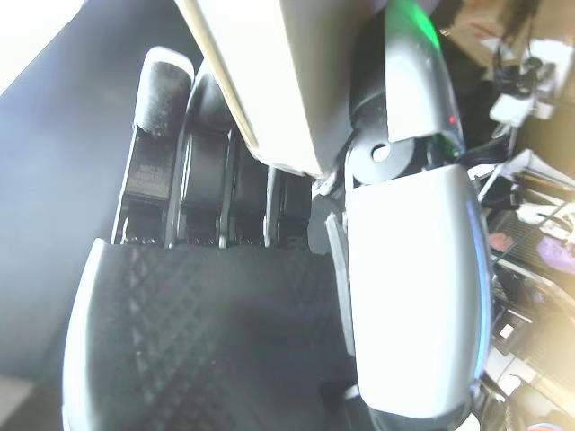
Q1. Tell me the distance from the viewpoint to the surface at [543, 91].
A1. ~67.6 cm.

Q2. Which is at a greater distance from the camera, the surface at [548, 237] or the surface at [518, 110]?
A2. The surface at [548, 237].

Q3. So how far away from us is the surface at [477, 49] in this picture?
A3. ~95.1 cm.

Q4. Where along the depth axis is the surface at [544, 209], counting from the camera?
A4. ~99.5 cm.

